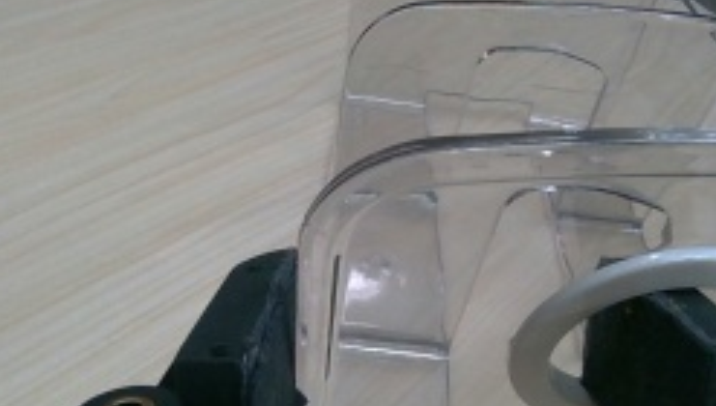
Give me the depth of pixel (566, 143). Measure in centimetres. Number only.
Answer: 7.4
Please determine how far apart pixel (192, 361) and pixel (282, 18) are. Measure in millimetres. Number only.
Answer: 367
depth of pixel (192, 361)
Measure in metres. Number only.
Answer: 0.070
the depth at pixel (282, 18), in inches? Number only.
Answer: 16.2
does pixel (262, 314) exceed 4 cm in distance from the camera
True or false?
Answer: True.
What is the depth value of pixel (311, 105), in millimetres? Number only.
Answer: 339
